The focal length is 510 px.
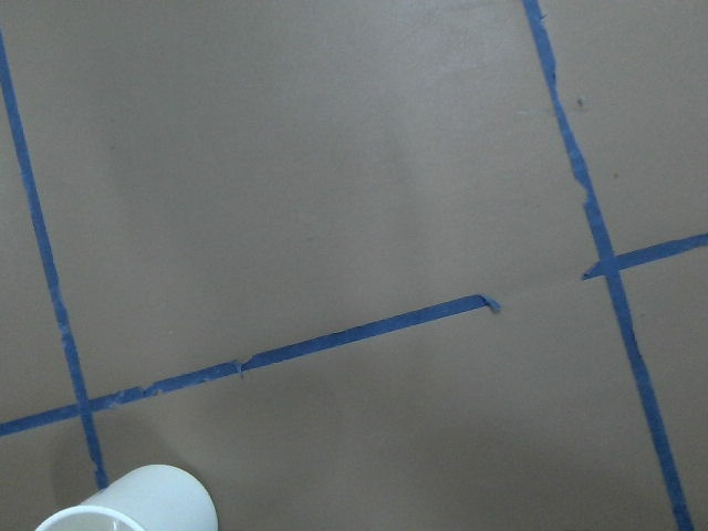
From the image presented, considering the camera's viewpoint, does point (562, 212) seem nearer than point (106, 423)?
Yes

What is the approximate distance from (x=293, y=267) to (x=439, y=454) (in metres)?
0.17

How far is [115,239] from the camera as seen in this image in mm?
390

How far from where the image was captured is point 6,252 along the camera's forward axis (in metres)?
0.40

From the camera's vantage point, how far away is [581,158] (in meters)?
0.35

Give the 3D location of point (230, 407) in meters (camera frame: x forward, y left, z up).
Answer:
(0.375, 0.091, -0.105)

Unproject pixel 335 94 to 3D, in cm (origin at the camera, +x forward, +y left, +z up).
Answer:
(37.5, 1.4, 12.4)

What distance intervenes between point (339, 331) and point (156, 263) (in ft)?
0.48

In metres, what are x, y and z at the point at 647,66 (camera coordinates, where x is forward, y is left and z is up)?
(0.349, -0.200, 0.135)

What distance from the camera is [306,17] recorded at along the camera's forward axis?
0.38 metres

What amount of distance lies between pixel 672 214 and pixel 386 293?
7.87 inches

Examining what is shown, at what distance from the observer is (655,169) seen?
1.136 feet

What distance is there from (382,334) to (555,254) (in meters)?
0.13

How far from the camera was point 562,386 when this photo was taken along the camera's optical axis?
13.71 inches

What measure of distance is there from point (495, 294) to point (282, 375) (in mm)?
162

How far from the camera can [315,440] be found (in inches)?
14.44

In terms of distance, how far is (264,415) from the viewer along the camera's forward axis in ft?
1.22

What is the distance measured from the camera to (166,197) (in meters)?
0.39

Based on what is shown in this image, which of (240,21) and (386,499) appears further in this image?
(240,21)

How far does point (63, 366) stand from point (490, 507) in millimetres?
331
